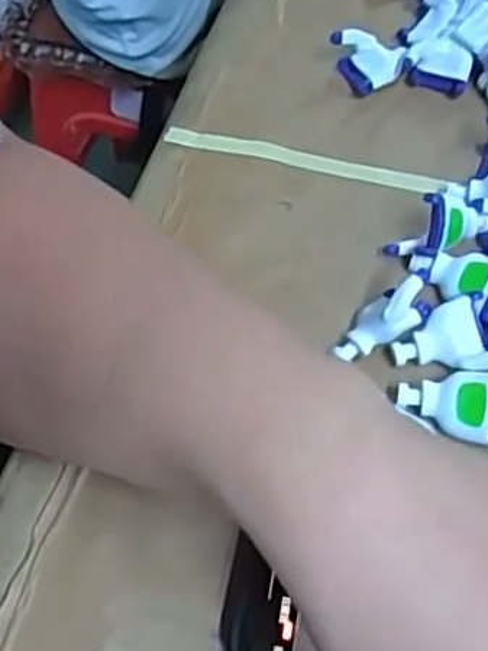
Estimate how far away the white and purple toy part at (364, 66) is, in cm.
40.6
